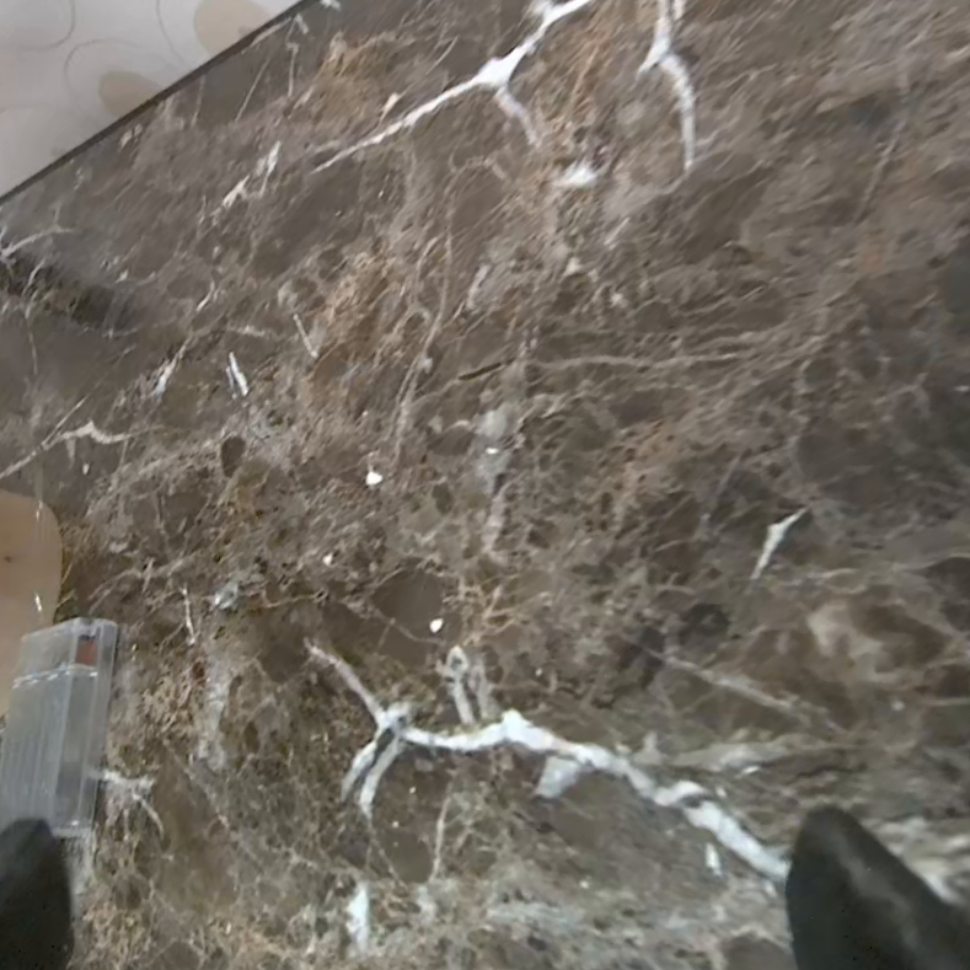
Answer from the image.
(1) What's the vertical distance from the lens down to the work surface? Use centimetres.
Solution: 19.8cm
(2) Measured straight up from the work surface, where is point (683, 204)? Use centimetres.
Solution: 0.0cm
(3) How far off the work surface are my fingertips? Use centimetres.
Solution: 11.5cm
